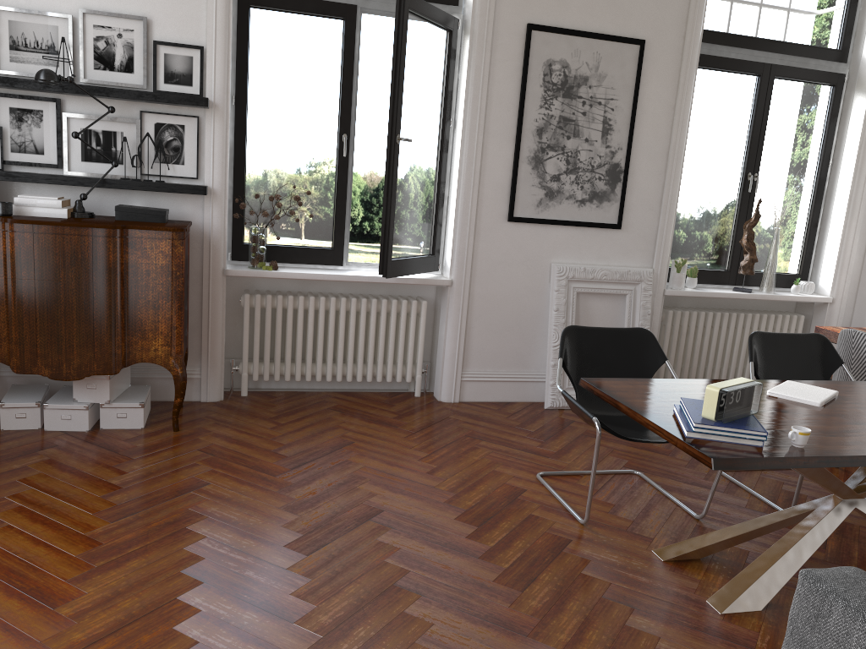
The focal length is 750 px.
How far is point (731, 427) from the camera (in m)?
2.79
